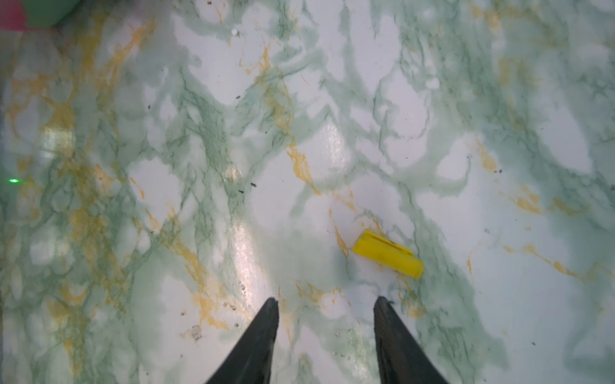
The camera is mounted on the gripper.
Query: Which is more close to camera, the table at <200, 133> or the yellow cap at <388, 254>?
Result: the yellow cap
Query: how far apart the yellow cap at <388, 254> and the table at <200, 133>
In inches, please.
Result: 5.9 in
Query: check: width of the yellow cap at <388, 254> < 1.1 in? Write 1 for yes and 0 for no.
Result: 1
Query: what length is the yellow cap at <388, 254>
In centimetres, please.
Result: 4.1 cm
